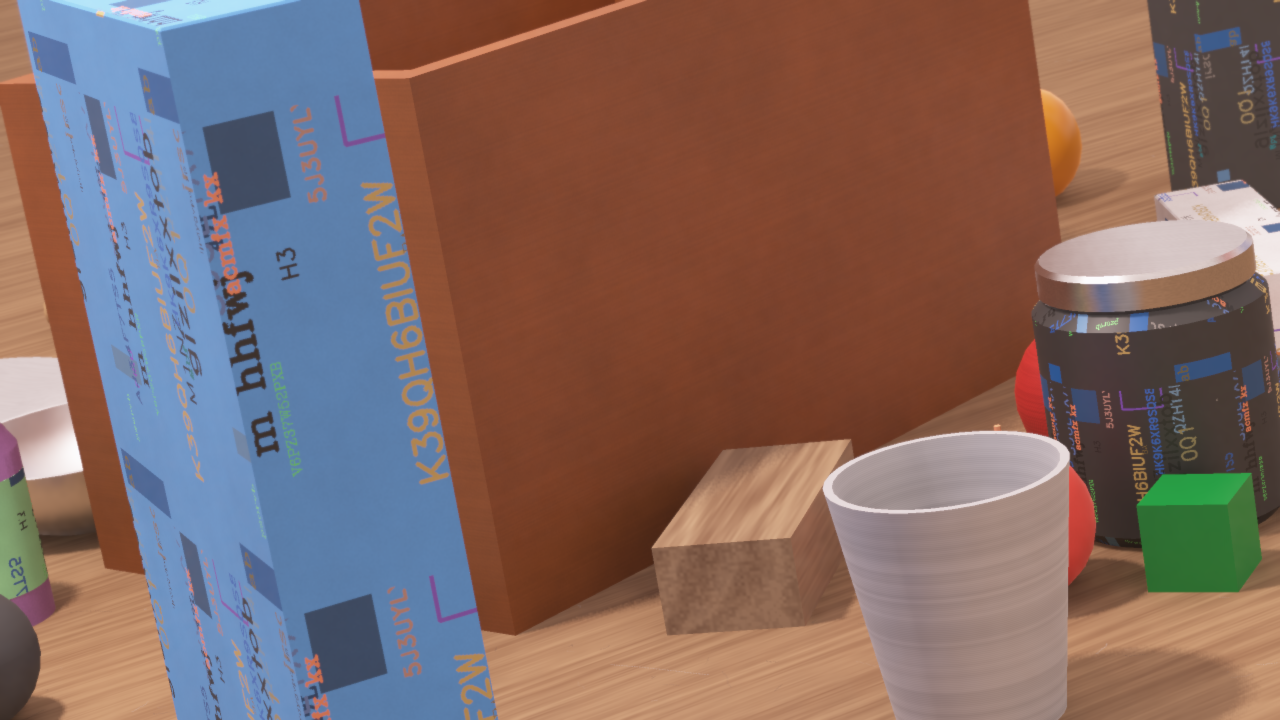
**How far apart, point to point, are the point at (x=101, y=335) and the block located at (x=752, y=541) (mm)?**
276

**Estimate the camera's range to the jar located at (x=1158, y=363). Give it in mm.**
1125

**The cup located at (x=962, y=571) closer than 500mm to the lens? Answer yes or no.**
No.

